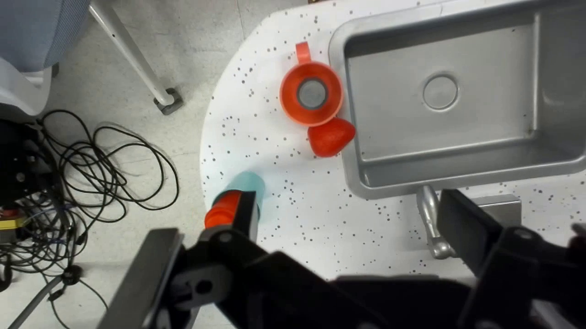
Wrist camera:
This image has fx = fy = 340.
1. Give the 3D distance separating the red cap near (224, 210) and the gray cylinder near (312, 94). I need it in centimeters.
roughly 12.9cm
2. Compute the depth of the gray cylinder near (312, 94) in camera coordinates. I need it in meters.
roughly 0.291m
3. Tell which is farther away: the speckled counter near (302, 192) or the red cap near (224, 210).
the speckled counter
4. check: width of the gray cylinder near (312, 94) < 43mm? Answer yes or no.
yes
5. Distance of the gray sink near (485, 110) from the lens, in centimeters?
roughly 39.5cm
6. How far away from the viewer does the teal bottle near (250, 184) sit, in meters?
roughly 0.364m
